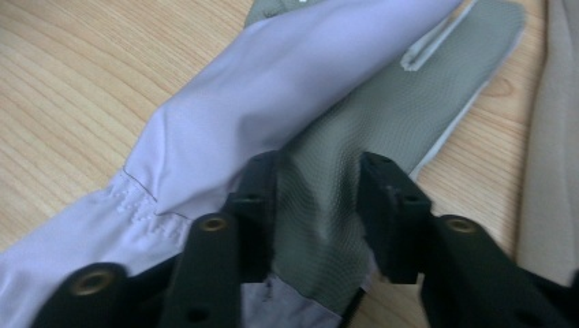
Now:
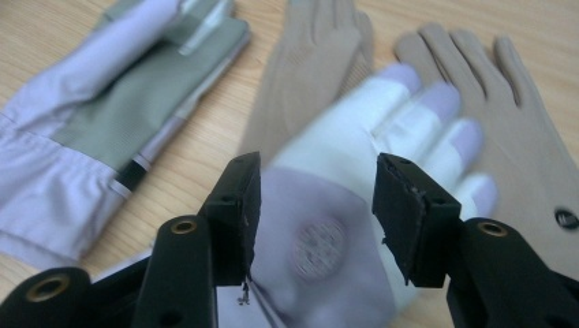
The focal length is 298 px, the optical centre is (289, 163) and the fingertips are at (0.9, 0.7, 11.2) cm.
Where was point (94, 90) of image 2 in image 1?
[290, 139]
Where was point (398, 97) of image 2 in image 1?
out of view
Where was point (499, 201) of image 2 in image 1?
out of view
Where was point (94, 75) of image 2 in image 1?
[300, 115]
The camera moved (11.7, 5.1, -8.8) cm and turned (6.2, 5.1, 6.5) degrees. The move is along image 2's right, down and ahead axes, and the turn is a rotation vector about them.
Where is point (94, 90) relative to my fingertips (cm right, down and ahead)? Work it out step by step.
Match in image 1: (290, 139)
Lens distortion: small
Corrected for the turn = (290, 139) rotated by (-6.2, -5.1, -6.5) degrees = (263, 173)
Parallax in x = 263 - 94 = 169 px
Pixels from centre = 263 - 289 = -26 px
Depth = (focal length * move right - pixels from centre * move ahead) / parallax = (298 * 11.7 - (-26) * (-8.8)) / 169 = (3486.6 - 228.8) / 169 = 3257.8 / 169 = 19.3 cm
Right of the camera = (x - centre x) * depth / focal length = (94 - 289) * 19.3 / 298 = -12.6 cm
Down from the camera = (y - centre y) * depth / focal length = (90 - 163) * 19.3 / 298 = -4.7 cm
Offset = (right, down, depth) - fingertips = (-12.6, -4.7, 19.3) - (0.9, 0.7, 11.2) = (-13.5, -5.4, 8.1) cm
Between the fingers? no
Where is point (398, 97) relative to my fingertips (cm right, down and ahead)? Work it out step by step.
Match in image 1: out of view, so can't triangulate
Depth by eye ≈ 17.8 cm
Right of the camera = (x - centre x) * depth / focal length = (398 - 289) * 17.8 / 298 = 6.5 cm
Down from the camera = (y - centre y) * depth / focal length = (97 - 163) * 17.8 / 298 = -3.9 cm
Offset = (right, down, depth) - fingertips = (6.5, -3.9, 17.8) - (0.9, 0.7, 11.2) = (5.6, -4.6, 6.6) cm
Between the fingers? no
